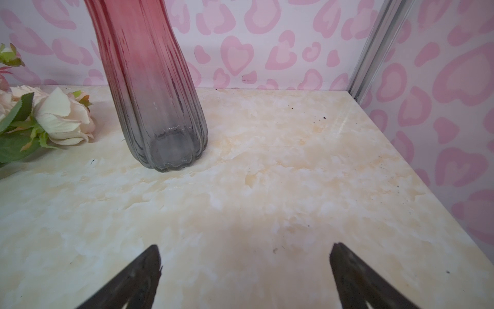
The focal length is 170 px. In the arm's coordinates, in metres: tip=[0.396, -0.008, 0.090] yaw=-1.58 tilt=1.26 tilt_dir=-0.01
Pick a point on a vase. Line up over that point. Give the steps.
Vase: pixel (162, 119)
Where the gripper would land: (242, 288)
Error right in the image ≈ -0.088 m
Error up in the image ≈ 0.126 m
Image right, in the arm's axes = (cos(yaw), sin(yaw)) = (cos(-1.58), sin(-1.58)) = (-0.009, -1.000)
Image up, in the arm's axes = (-sin(yaw), cos(yaw)) = (1.000, -0.009)
Move = error right × image right + error up × image up = -0.088 × (-0.009, -1.000) + 0.126 × (1.000, -0.009) = (0.127, 0.087) m
New position = tip + move = (0.396, -0.008) + (0.127, 0.087) = (0.523, 0.079) m
Distance to move = √(0.127² + 0.087²) = 0.154 m
Lined up before the move (within 0.02 m)? 0.154 ≥ 0.02, so no
